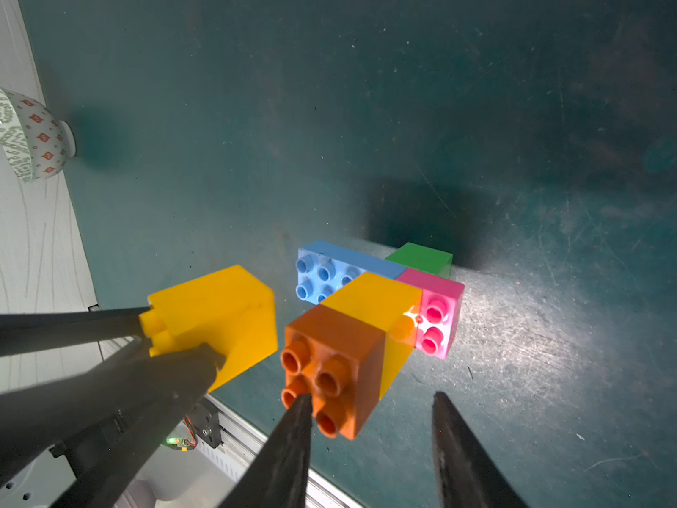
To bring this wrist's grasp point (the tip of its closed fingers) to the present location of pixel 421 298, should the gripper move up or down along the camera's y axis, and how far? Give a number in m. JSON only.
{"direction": "up", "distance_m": 0.030}

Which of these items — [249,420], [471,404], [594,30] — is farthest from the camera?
[249,420]

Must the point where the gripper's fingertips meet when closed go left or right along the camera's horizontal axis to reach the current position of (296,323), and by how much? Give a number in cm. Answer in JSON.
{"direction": "left", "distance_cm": 2.3}

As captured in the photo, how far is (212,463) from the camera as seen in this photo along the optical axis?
1.562 ft

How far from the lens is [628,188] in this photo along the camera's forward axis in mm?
124

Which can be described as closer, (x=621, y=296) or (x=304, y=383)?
(x=304, y=383)

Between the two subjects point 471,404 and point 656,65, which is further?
point 471,404

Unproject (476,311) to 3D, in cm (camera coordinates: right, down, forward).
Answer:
(9.1, 3.5, 17.9)

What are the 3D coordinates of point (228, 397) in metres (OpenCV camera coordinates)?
(-0.146, 0.180, 0.398)

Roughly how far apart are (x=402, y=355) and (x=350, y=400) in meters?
0.041

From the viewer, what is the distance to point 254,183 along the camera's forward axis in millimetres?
272

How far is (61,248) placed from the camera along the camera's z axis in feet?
1.932

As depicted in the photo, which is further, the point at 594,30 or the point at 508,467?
the point at 508,467

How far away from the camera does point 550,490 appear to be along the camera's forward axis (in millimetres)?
178

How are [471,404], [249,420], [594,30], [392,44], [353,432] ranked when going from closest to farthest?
1. [353,432]
2. [594,30]
3. [392,44]
4. [471,404]
5. [249,420]

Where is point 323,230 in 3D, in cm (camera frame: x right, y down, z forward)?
(-1.1, -1.8, 23.7)

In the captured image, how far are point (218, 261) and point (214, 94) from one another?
160 millimetres

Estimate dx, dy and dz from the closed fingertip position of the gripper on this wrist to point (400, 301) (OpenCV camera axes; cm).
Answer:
(1.9, -3.0, 2.8)

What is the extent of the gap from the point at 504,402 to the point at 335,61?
0.806 feet

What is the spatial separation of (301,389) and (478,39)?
7.14 inches

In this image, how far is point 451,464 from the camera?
71 millimetres

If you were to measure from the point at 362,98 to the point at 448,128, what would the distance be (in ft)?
0.206

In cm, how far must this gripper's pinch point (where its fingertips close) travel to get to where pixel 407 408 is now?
15.9

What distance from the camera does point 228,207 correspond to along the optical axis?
0.990 ft

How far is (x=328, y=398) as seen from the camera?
0.096 meters

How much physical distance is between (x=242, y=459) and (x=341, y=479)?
182mm

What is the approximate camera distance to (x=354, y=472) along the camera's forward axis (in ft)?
0.942
